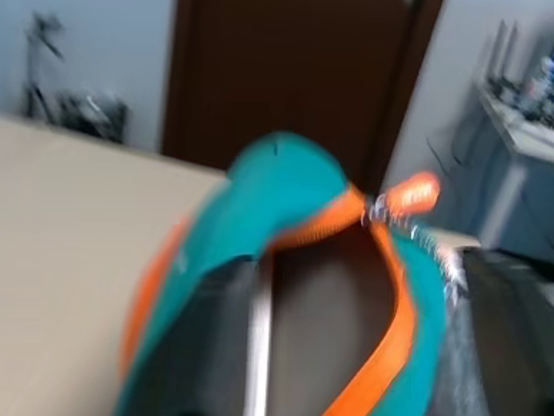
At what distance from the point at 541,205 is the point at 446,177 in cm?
35.9

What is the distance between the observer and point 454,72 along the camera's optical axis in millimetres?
2004

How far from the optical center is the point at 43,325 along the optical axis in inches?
17.61

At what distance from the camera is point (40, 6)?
2105 mm

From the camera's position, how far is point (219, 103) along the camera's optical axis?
2186mm

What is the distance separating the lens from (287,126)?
218.8 cm

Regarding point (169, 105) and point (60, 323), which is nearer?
point (60, 323)

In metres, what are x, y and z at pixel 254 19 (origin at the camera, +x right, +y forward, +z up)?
(-0.071, 2.037, 0.654)

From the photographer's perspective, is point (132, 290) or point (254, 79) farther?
point (254, 79)

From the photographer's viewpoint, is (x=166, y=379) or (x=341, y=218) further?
(x=341, y=218)

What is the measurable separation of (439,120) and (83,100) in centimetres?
132.1

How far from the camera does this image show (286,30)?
2.041 meters

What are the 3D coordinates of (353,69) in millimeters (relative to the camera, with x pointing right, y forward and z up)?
(282, 2074, 498)

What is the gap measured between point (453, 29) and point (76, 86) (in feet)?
4.572

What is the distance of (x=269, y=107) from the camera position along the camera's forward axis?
216.5 cm

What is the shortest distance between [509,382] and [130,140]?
2304mm

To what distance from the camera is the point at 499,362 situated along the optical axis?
0.093 meters

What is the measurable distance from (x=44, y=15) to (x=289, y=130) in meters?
0.954

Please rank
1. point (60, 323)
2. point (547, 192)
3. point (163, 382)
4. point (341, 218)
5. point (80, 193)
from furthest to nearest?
point (547, 192) > point (80, 193) > point (60, 323) > point (341, 218) > point (163, 382)

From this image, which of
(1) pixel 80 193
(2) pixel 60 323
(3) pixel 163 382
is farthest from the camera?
(1) pixel 80 193

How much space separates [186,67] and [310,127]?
0.504 m

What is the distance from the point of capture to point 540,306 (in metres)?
0.094

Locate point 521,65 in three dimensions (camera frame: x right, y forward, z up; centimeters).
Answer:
(85.6, 195.2, 49.7)
